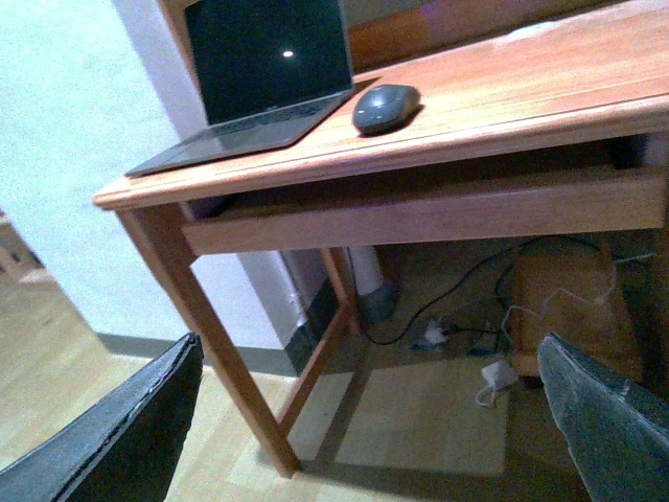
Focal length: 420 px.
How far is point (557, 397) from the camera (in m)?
0.095
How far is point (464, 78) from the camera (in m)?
0.492
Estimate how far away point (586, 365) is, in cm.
8.6
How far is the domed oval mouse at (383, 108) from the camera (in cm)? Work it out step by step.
Actual span ≈ 7.4 cm
Endpoints: (353, 124), (418, 91)
Span in pixels = √((418 - 353)² + (124 - 91)²) = 73 px
Distance from the camera = focal length · actual span / span in pixels = 420 · 7.4 / 73 = 42.6 cm
